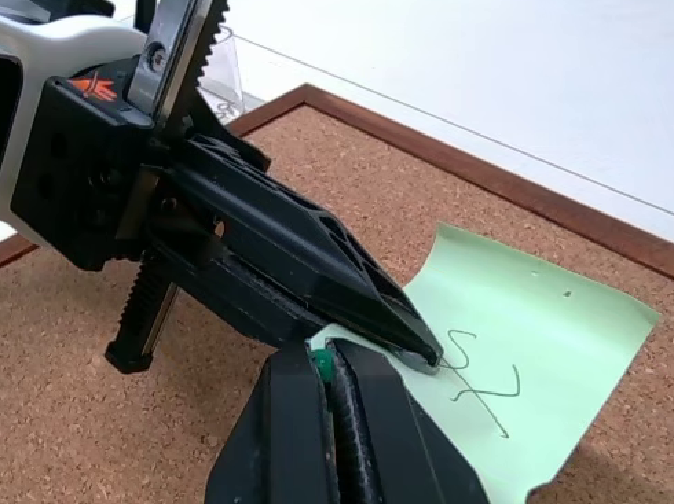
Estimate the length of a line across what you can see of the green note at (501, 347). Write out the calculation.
Real size ≈ 5.3 cm
Edge pixels: (421, 269), (587, 431)
Apparent size = sqrt((587 - 421)^2 + (431 - 269)^2) = 232 px
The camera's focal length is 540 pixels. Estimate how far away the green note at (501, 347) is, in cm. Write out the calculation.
Depth = focal length * real size / apparent size = 540 * 5.3 / 232 = 12.3 cm
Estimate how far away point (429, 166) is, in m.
0.283
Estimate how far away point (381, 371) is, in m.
0.079
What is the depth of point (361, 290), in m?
0.111
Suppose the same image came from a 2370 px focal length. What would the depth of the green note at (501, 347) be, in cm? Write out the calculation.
Depth = focal length * real size / apparent size = 2370 * 5.3 / 232 = 54.1 cm
